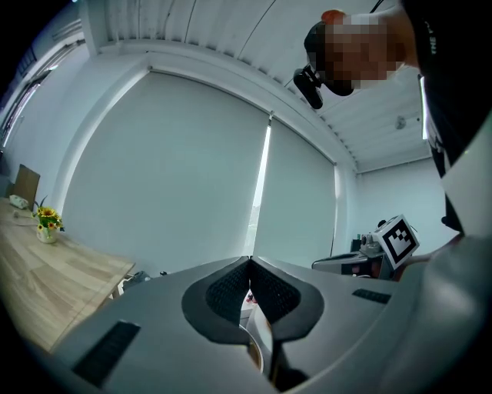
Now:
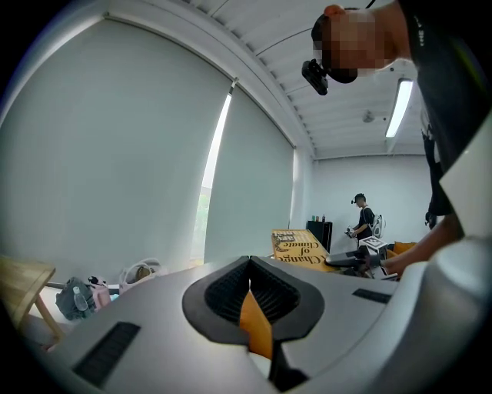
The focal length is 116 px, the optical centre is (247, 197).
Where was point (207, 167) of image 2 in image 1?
[256, 192]
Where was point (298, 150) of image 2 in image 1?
[339, 166]
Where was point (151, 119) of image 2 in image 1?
[210, 156]
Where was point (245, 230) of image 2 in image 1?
[288, 248]
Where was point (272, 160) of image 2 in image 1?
[313, 179]
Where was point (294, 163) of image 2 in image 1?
[335, 179]
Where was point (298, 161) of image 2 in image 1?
[340, 177]
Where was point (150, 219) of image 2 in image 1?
[211, 235]
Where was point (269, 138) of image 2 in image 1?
[308, 158]
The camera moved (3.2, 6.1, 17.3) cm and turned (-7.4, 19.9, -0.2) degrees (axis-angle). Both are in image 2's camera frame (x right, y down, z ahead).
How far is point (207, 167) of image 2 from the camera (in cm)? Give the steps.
In image 1: (256, 192)
Lens distortion: small
Without the rotation = (256, 192) rotated by (7.4, -19.9, 0.2) degrees = (215, 176)
Shift in y = 176 - 167 = 9 px, too small to triangulate
Estimated depth ≈ 95.1 cm
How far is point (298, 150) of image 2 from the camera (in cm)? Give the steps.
In image 1: (339, 166)
Lens distortion: too large to triangulate
Estimated depth ≈ 225.3 cm
